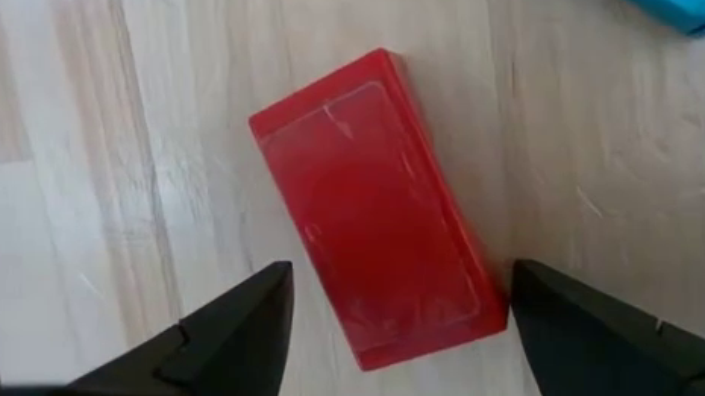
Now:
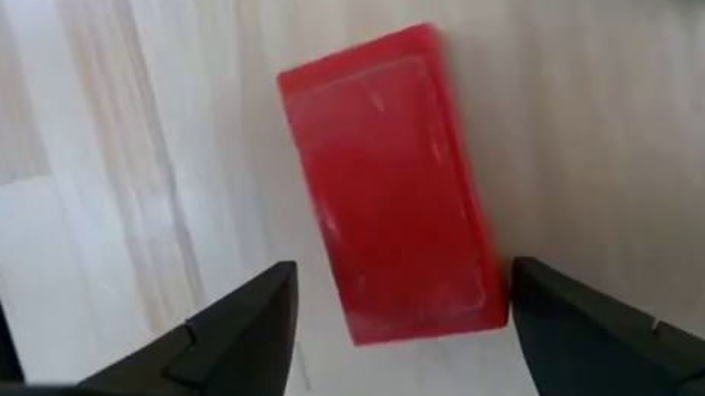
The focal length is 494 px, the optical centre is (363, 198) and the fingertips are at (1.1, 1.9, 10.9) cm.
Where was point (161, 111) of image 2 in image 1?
[146, 110]
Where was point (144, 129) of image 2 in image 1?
[128, 124]
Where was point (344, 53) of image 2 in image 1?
[307, 89]
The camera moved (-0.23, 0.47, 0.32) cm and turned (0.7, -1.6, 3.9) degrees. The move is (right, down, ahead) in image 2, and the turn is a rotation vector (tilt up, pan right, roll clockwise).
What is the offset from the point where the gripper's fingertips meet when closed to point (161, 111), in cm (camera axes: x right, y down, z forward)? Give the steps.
In image 1: (146, 110)
Lens distortion: small
Without the rotation = (146, 110) rotated by (-0.7, 1.6, -3.9) degrees = (157, 131)
Shift in y = 131 - 111 = 20 px
Pixels from centre = 131 - 198 = -67 px
Depth = (focal length × move down - pixels from centre × move ahead) / shift = (494 × 0.47 - (-67) × 0.32) / 20 = (232.18 - (-21.44)) / 20 = 253.62 / 20 = 12.7 cm
Right of the camera = (x - centre x) × depth / focal length = (161 - 363) × 12.7 / 494 = -5.2 cm
Down from the camera = (y - centre y) × depth / focal length = (111 - 198) × 12.7 / 494 = -2.2 cm
From the fingertips = (right, down, depth) - fingertips = (-5.2, -2.2, 12.7) - (1.1, 1.9, 10.9) = (-6.3, -4.1, 1.8) cm
If I closed now, would that point be between the fingertips? no
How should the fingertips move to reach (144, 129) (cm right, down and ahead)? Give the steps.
In image 1: (128, 124)
Lens distortion: small
Without the rotation = (128, 124) rotated by (-0.7, 1.6, -3.9) degrees = (141, 147)
Shift in y = 147 - 129 = 18 px
Pixels from centre = 147 - 198 = -51 px
Depth = (focal length × move down - pixels from centre × move ahead) / shift = (494 × 0.47 - (-51) × 0.32) / 18 = (232.18 - (-16.32)) / 18 = 248.5 / 18 = 13.8 cm
Right of the camera = (x - centre x) × depth / focal length = (144 - 363) × 13.8 / 494 = -6.1 cm
Down from the camera = (y - centre y) × depth / focal length = (129 - 198) × 13.8 / 494 = -1.9 cm
From the fingertips = (right, down, depth) - fingertips = (-6.1, -1.9, 13.8) - (1.1, 1.9, 10.9) = (-7.2, -3.8, 2.9) cm
If I closed now, would that point be between the fingertips? no
